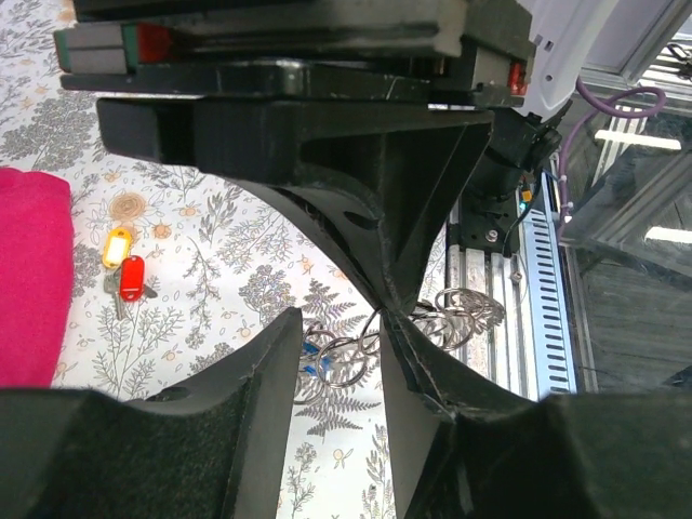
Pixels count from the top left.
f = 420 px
sensor-to-red tag distance: 422 millimetres
the pink cloth camera depth: 401 millimetres
the surface at (468, 170) depth (from camera): 140 millimetres
